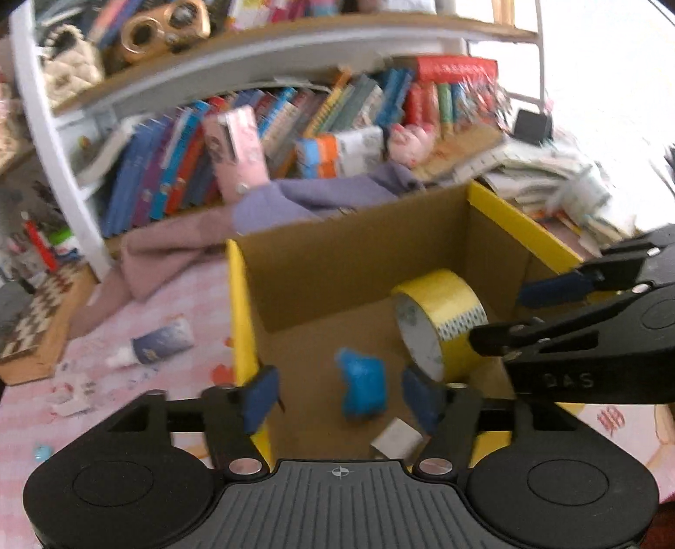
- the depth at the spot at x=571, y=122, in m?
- It's about 0.813 metres away.
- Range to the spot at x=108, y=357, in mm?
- I'd say 335 millimetres.
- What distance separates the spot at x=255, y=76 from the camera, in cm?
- Around 62.4 centimetres.
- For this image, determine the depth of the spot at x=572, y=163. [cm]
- It's 41.8 centimetres away.
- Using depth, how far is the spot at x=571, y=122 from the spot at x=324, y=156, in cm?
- 93.4 centimetres
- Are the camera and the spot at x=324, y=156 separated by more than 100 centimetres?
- no
